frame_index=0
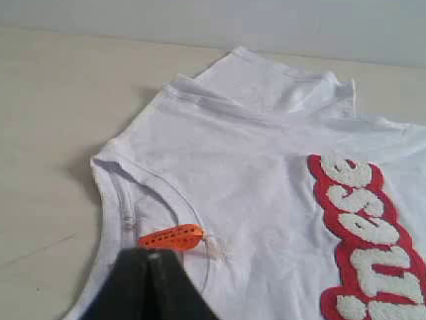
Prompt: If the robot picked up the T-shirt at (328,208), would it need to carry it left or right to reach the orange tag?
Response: left

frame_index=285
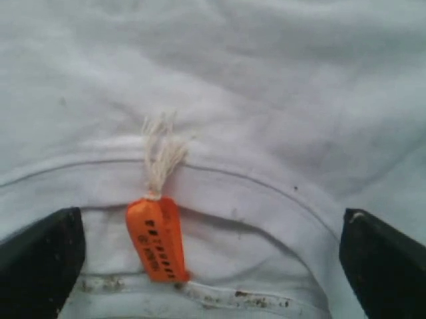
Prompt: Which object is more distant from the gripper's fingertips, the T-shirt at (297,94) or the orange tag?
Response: T-shirt

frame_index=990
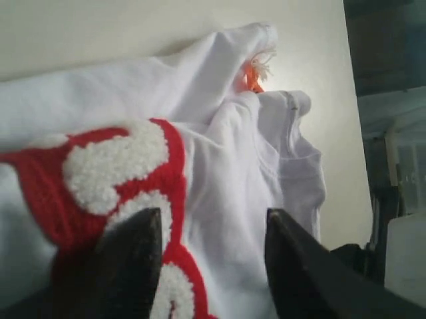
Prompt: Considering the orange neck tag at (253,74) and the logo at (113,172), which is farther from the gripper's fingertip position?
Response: orange neck tag

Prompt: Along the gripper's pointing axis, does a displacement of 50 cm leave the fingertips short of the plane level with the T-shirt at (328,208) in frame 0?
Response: No.

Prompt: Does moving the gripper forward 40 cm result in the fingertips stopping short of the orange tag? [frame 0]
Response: No.

